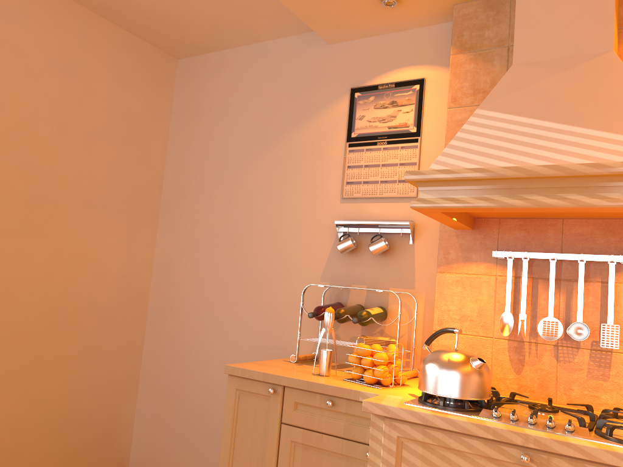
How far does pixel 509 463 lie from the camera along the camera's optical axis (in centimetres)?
157

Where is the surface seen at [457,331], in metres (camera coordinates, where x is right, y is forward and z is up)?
(0.51, 1.86, -0.34)

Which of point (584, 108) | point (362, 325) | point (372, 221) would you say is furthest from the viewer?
point (372, 221)

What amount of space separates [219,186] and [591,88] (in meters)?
2.13

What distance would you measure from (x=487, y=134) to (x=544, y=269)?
0.63 meters

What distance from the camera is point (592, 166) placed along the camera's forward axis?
1.60 m

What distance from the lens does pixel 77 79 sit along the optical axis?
302 centimetres

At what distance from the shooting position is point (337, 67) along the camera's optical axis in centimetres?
297

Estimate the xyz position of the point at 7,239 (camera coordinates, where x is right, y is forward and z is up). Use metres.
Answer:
(-1.53, 2.71, -0.03)

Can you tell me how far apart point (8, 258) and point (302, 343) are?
1554 mm

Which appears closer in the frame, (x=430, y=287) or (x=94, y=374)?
(x=430, y=287)

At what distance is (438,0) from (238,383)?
6.36ft

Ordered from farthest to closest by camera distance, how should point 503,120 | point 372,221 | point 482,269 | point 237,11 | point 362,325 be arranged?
1. point 237,11
2. point 372,221
3. point 362,325
4. point 482,269
5. point 503,120

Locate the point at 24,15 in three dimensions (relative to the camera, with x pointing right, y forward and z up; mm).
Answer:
(-1468, 2761, 1116)

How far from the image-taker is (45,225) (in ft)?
9.45

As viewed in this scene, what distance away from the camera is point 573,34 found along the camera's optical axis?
1971 millimetres

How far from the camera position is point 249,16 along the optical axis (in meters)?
2.99

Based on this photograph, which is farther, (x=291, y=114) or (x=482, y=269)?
(x=291, y=114)

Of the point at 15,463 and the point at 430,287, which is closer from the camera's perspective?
the point at 430,287

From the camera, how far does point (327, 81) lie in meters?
3.00

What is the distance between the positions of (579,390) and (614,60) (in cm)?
120

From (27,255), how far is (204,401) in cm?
126

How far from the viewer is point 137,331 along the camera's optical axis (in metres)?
3.42
